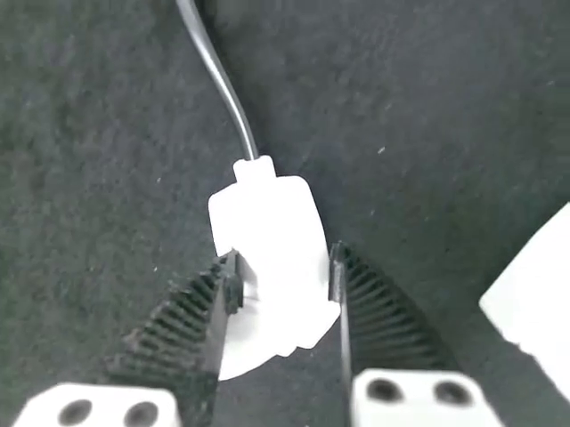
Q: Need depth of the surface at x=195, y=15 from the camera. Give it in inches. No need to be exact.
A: Around 4 in
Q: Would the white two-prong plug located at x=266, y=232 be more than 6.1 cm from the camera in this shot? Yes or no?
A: Yes
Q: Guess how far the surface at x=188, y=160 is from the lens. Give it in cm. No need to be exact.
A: Around 13 cm
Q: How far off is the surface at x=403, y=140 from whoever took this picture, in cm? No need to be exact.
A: Around 13 cm
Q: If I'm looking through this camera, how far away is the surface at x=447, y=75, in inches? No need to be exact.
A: Around 5 in
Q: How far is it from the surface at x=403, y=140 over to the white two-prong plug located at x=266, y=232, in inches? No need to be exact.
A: Around 2 in
